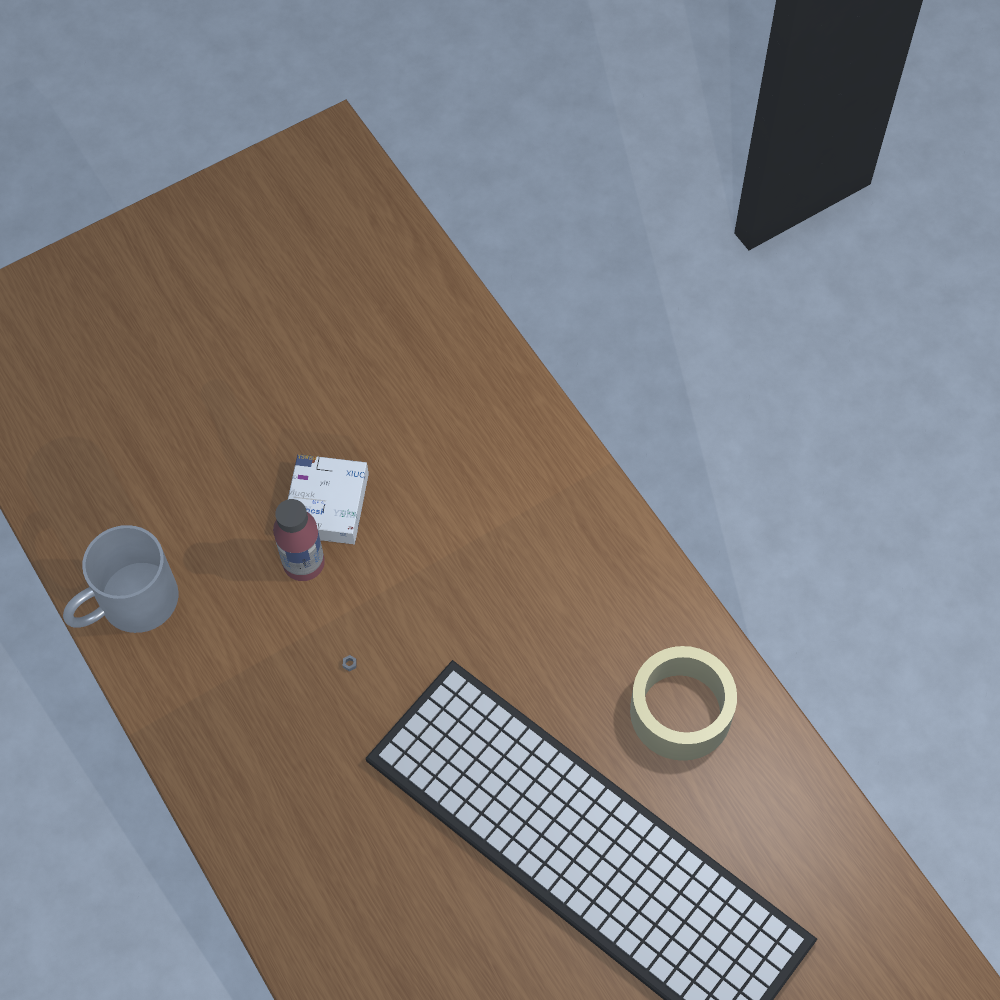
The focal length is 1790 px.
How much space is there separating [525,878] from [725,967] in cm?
19.8

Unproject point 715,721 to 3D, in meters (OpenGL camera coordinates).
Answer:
(0.203, -0.209, -1.689)

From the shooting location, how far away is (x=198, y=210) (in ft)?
6.632

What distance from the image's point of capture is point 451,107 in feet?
10.678

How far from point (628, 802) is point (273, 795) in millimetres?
338

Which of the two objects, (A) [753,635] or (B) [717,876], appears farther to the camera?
(A) [753,635]

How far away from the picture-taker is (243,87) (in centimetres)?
328.1

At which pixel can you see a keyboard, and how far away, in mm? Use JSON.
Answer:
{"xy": [587, 847], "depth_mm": 1671}

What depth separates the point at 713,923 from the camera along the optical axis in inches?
64.34

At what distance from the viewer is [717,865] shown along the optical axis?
1.662 metres

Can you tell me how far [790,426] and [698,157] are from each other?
564 millimetres

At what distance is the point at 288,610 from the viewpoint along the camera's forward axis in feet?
5.899

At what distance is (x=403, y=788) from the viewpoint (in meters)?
1.700

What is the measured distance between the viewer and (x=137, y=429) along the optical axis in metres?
1.894

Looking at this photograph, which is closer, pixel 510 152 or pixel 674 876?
pixel 674 876

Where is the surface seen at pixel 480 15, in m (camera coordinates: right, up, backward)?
(-0.036, 0.907, -3.352)

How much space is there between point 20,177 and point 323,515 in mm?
1645
